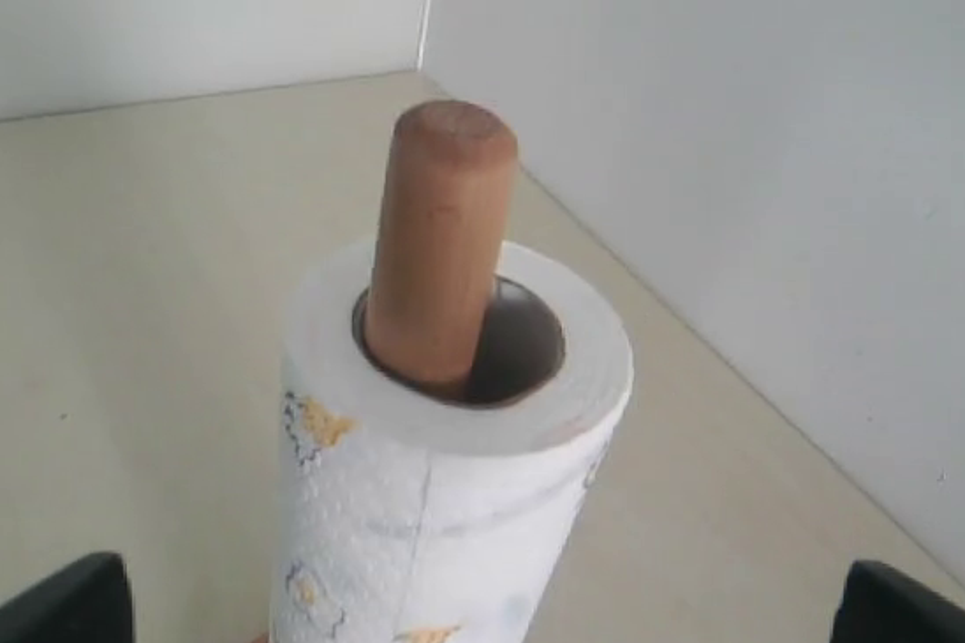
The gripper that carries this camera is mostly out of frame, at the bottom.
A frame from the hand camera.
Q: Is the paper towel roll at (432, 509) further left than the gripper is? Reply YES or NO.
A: YES.
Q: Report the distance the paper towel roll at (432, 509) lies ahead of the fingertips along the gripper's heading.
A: 2.3 inches.
